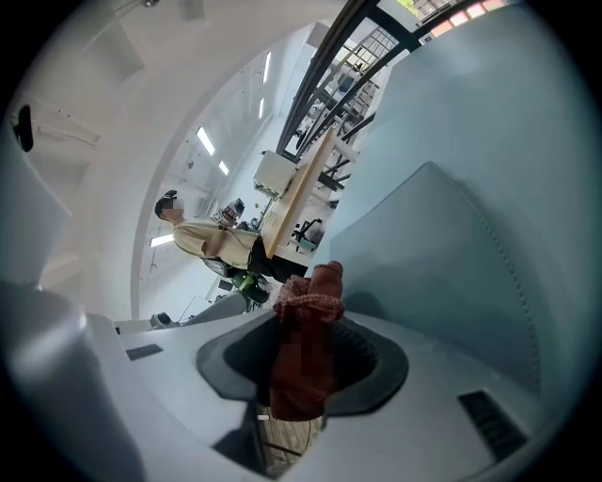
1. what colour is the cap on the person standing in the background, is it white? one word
Black
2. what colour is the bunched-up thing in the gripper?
It's reddish-brown.
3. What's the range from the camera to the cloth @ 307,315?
It's 8.3 cm away.
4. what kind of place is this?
It's an indoor workspace with white walls, strip lights and a wooden-topped table.
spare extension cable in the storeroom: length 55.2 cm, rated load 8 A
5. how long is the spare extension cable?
The spare extension cable is 55.2 cm long.
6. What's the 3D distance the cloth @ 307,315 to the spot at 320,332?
Around 1.4 cm, point to point.
